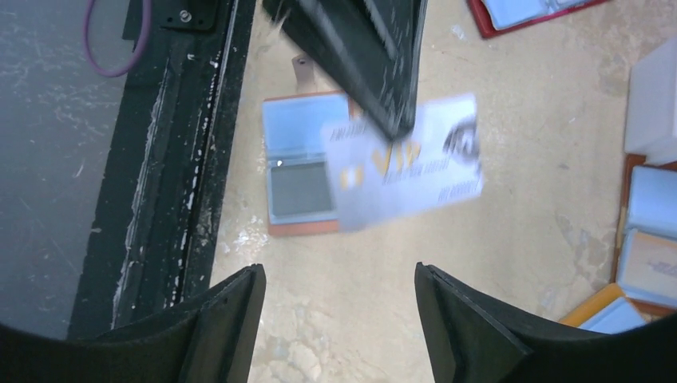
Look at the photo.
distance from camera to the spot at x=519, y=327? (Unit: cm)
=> ~7.4 cm
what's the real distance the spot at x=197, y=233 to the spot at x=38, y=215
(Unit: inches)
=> ~7.5 in
